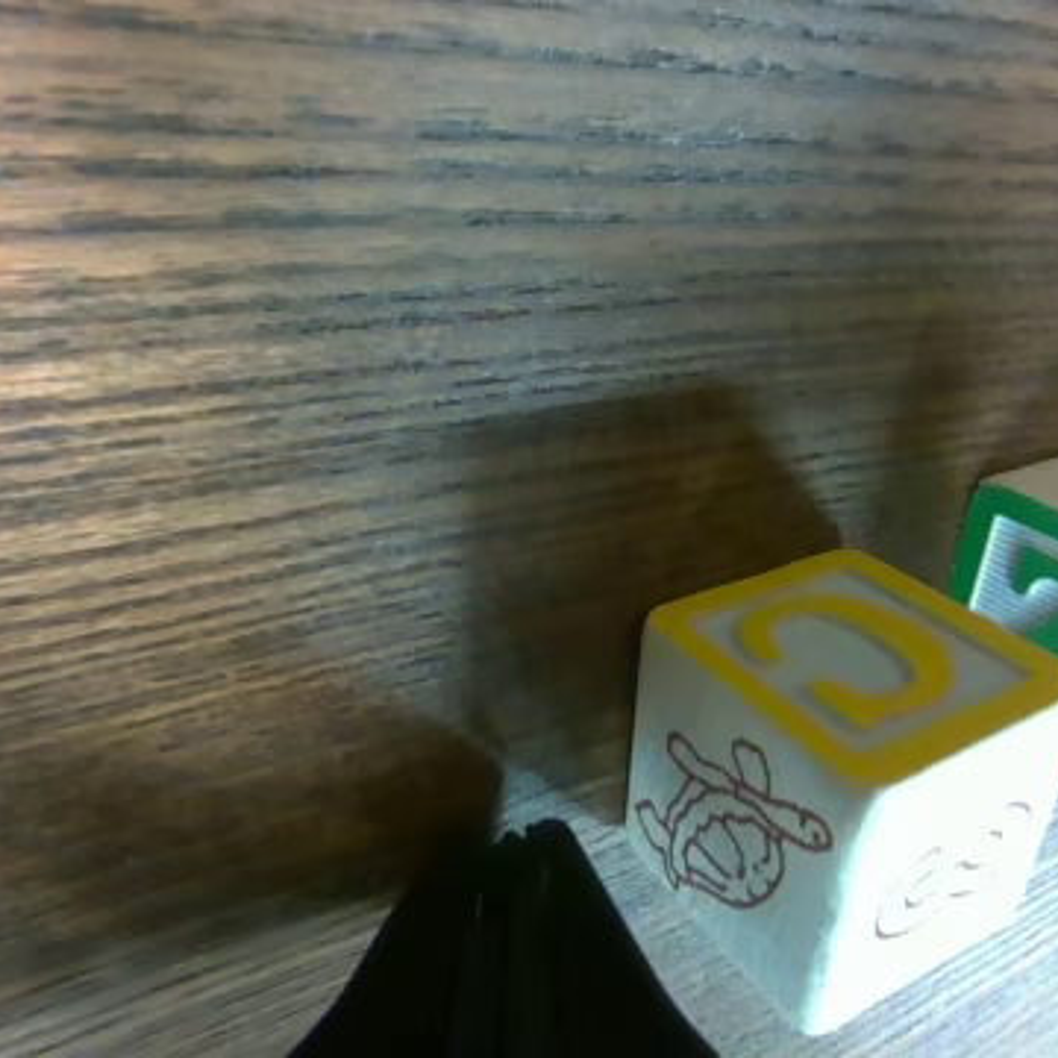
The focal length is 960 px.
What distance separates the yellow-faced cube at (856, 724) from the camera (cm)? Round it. 8 cm
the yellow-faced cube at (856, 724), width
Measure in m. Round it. 0.04 m
